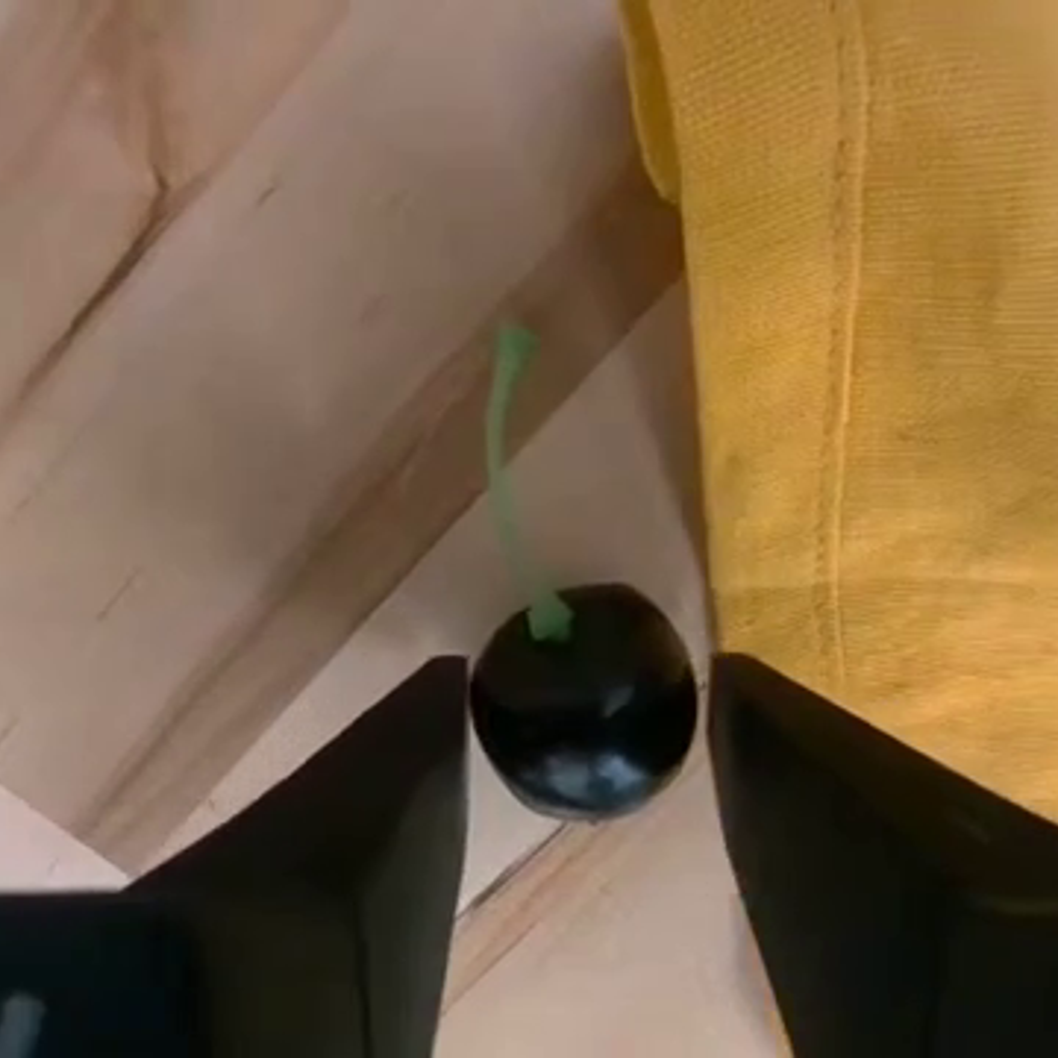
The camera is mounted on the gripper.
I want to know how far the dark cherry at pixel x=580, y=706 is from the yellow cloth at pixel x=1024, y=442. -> 50 mm
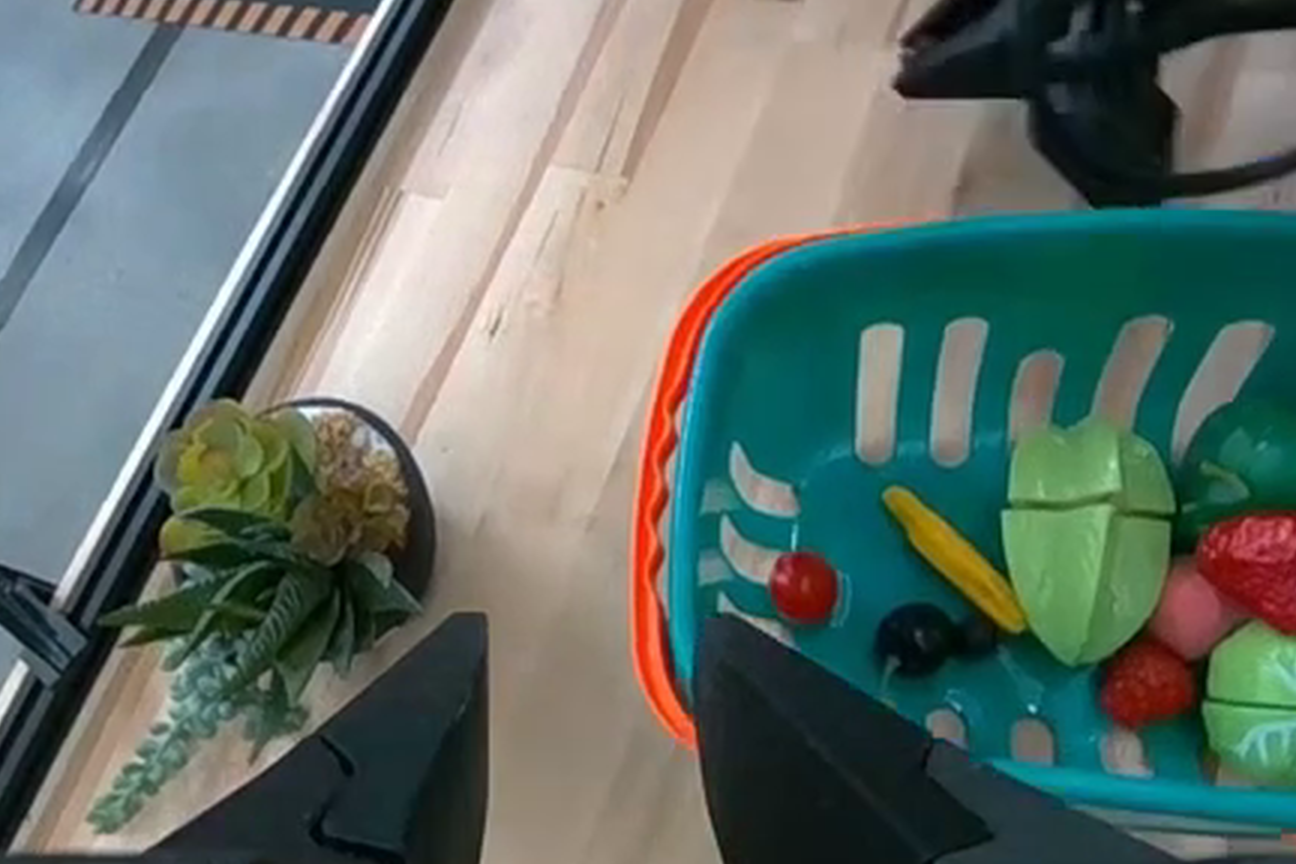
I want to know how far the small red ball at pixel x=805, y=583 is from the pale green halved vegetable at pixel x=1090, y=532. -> 89 mm
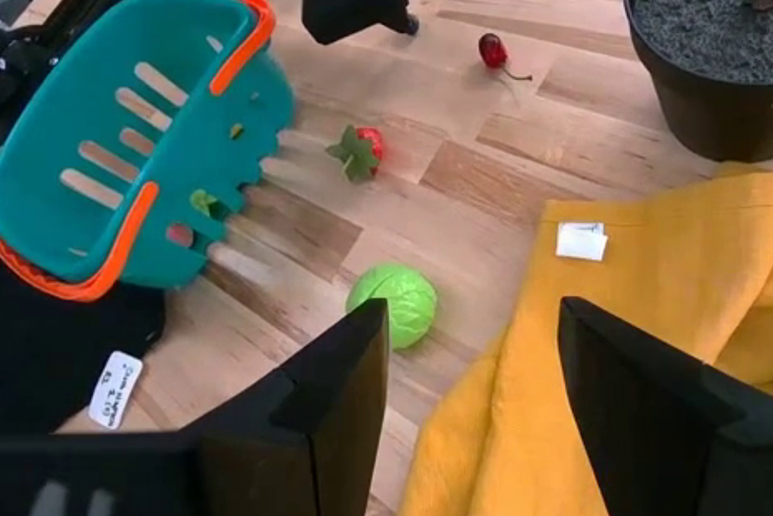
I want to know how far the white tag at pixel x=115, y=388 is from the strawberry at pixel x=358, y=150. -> 249 mm
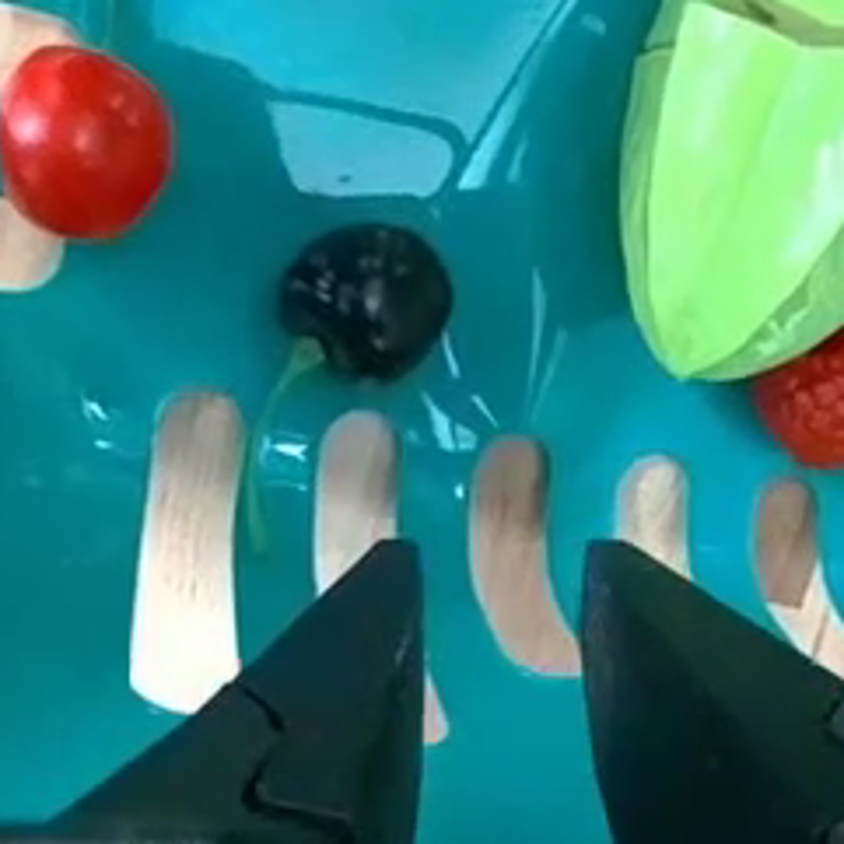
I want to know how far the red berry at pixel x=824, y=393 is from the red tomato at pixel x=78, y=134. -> 119 mm
